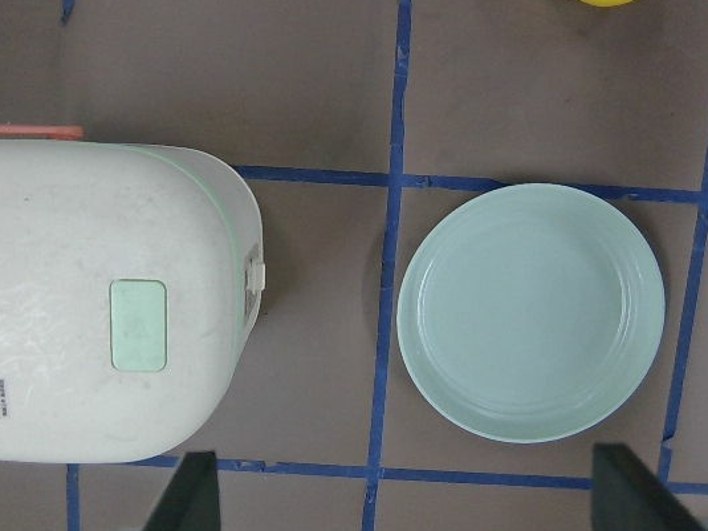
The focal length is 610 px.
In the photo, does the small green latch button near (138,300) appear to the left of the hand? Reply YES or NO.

YES

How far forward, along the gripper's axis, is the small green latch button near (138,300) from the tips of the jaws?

It's 0.132 meters.

